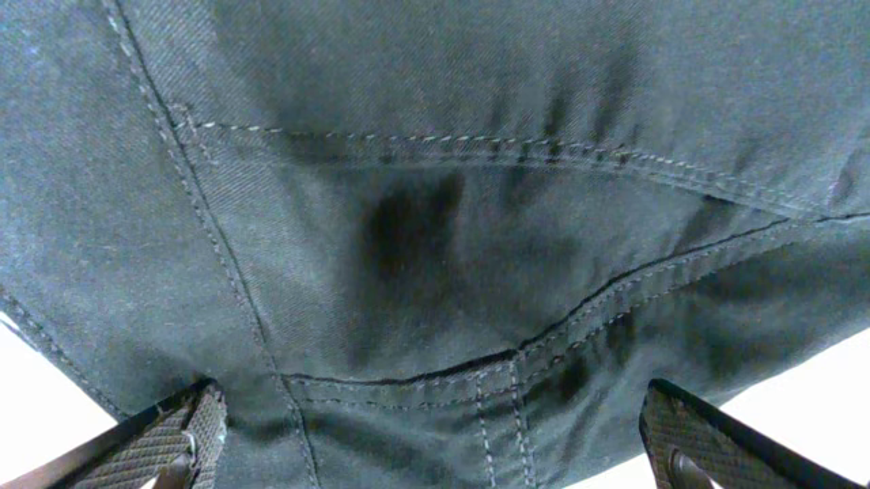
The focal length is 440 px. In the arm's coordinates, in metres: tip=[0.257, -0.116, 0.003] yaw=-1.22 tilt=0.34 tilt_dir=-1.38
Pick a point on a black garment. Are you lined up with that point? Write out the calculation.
Black garment: at (432, 216)
Spot straight below the gripper: (411, 355)
Gap right in the picture ≈ 0.007 m
Gap up in the picture ≈ 0.034 m
Picture right, in the arm's axes = (cos(yaw), sin(yaw)) = (cos(-1.22), sin(-1.22)) = (0.344, -0.939)
Picture up, in the arm's axes = (-sin(yaw), cos(yaw)) = (0.939, 0.344)
Move = gap right · picture right + gap up · picture up = 0.007 · (0.344, -0.939) + 0.034 · (0.939, 0.344) = (0.034, 0.005) m
New position = tip + move = (0.257, -0.116) + (0.034, 0.005) = (0.291, -0.111) m
Length of the move = √(0.034² + 0.005²) = 0.034 m
Lined up (within 0.02 m)? 0.034 ≥ 0.02, so no
